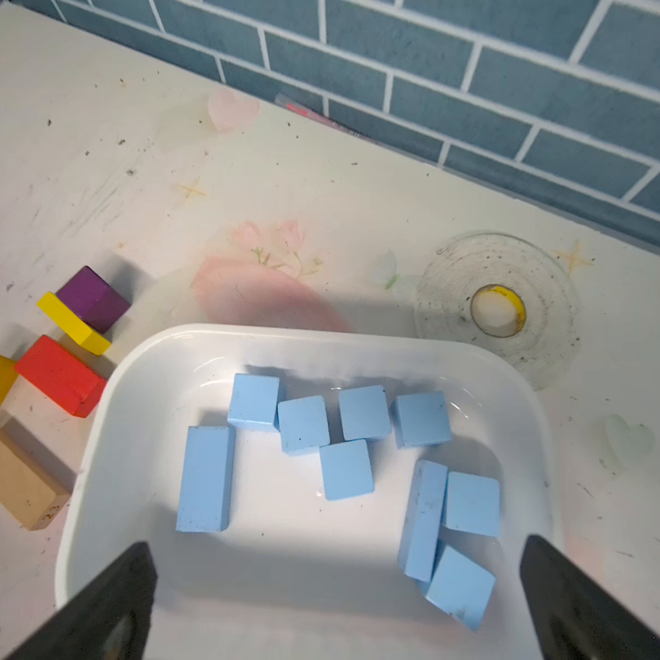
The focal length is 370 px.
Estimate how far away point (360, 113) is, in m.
0.360
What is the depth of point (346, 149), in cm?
35.2
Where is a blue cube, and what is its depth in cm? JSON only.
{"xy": [211, 441], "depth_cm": 24.4}
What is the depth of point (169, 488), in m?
0.253
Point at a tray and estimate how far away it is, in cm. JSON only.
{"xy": [288, 585], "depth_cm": 23.0}
